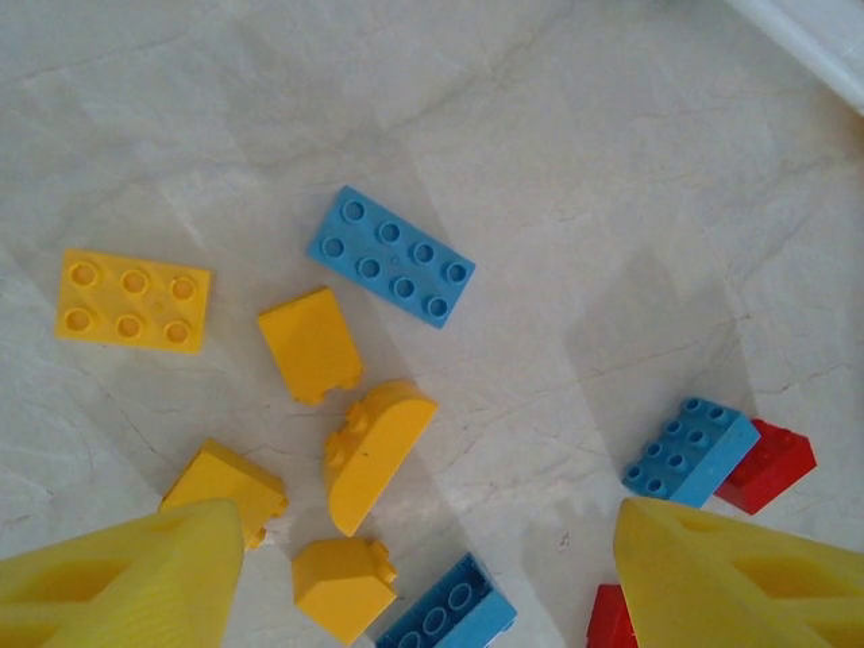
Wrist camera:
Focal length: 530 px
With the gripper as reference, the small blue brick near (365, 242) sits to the left.
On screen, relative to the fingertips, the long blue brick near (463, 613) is lower.
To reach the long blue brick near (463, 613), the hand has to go right.
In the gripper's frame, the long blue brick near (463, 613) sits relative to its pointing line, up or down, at 0.152 meters down.
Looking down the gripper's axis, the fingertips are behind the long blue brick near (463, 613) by 0.091 meters.
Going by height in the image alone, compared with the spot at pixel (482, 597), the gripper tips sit higher.
